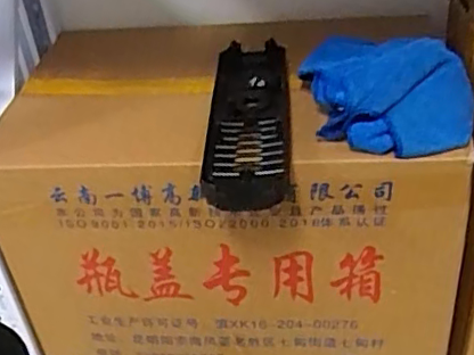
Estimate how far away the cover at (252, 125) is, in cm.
78.2
